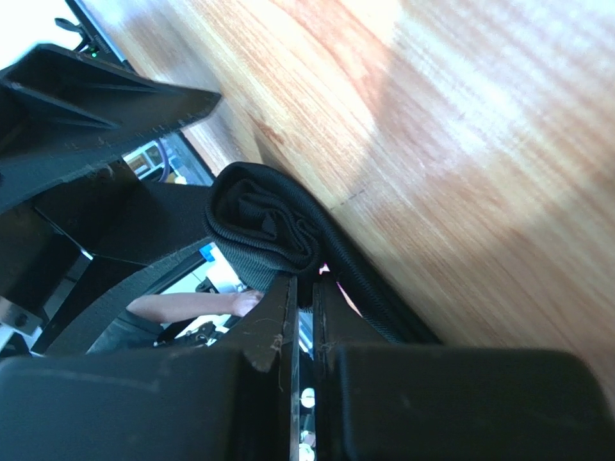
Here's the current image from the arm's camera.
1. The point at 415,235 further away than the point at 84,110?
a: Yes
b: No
b: No
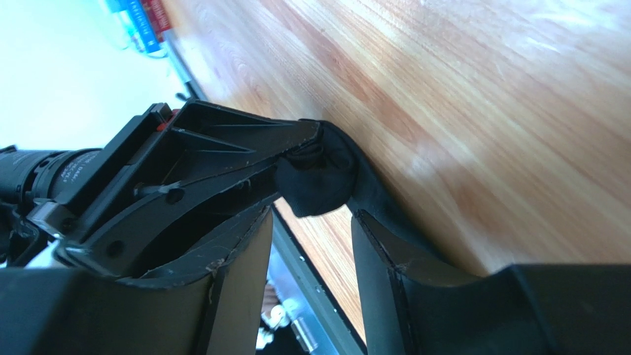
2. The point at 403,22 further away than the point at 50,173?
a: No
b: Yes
a: No
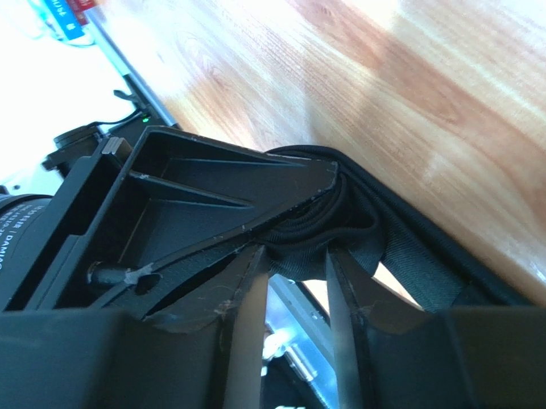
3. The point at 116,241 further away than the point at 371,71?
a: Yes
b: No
a: Yes
